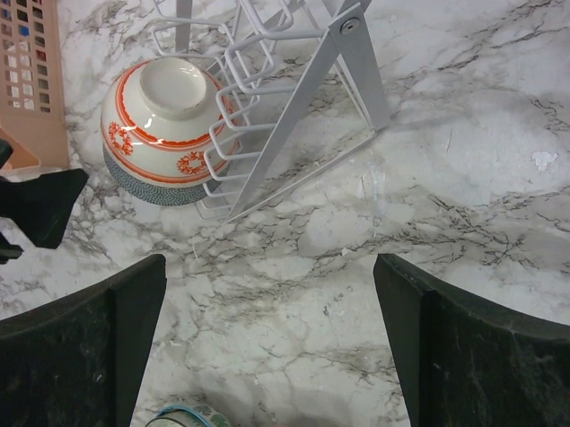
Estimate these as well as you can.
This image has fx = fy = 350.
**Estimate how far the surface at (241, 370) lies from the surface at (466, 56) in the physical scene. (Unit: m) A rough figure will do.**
0.39 m.

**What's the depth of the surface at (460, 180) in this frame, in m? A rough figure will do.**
0.29 m.

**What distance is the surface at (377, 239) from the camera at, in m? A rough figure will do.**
0.33 m.

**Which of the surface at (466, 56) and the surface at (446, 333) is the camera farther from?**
The surface at (466, 56).

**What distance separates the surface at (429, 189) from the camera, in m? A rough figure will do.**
0.31 m.

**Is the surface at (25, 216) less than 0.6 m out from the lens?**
Yes.

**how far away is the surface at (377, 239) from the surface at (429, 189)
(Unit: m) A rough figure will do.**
0.06 m.

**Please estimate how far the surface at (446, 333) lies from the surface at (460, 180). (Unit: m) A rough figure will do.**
0.24 m.

